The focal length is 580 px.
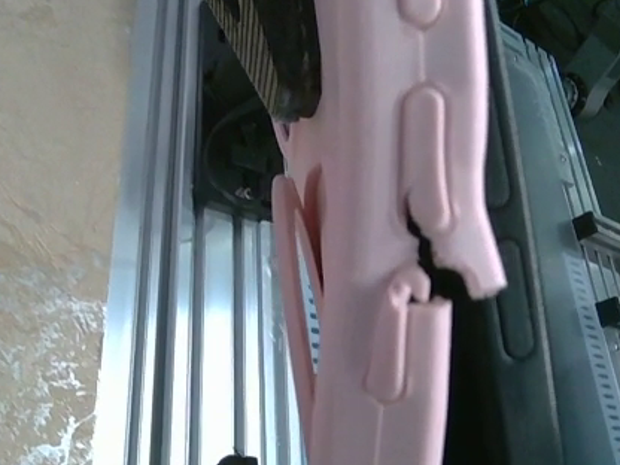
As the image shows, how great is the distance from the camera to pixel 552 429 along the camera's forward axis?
6.1cm

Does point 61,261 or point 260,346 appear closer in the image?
point 61,261

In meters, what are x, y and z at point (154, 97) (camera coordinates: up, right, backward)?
(0.094, -0.110, -0.416)

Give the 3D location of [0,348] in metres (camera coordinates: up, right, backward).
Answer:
(-0.058, -0.155, -0.284)

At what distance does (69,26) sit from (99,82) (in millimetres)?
45

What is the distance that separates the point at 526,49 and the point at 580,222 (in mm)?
293

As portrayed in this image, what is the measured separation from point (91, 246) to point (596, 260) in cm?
60.8

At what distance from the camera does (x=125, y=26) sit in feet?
1.409

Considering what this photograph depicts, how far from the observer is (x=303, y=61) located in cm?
7.4

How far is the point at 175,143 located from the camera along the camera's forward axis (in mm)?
409

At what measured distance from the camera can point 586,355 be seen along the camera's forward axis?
0.609 meters

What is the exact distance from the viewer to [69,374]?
0.298 metres

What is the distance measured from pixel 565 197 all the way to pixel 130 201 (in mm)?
567

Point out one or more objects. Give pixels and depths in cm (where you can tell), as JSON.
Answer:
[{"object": "dark phone", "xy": [489, 429]}, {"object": "case", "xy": [382, 295], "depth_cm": 5.0}]

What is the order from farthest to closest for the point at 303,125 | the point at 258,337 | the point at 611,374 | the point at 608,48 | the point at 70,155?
1. the point at 608,48
2. the point at 611,374
3. the point at 258,337
4. the point at 70,155
5. the point at 303,125

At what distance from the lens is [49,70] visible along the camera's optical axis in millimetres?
374

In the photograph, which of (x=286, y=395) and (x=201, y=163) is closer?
(x=286, y=395)

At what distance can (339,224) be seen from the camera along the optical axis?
0.051m
